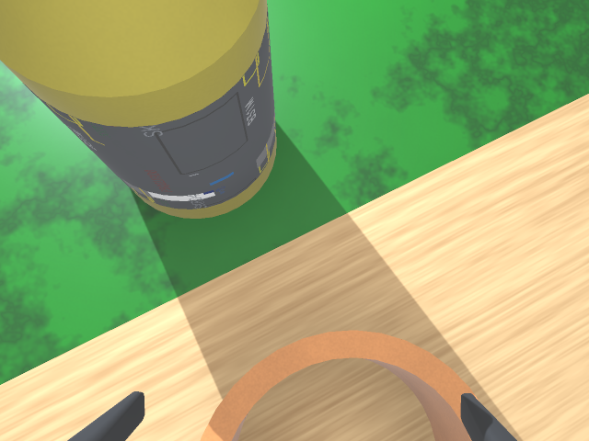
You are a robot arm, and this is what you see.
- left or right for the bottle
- Left
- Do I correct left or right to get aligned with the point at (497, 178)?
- Right
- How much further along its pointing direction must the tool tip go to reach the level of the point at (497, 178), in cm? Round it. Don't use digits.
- Ten centimetres
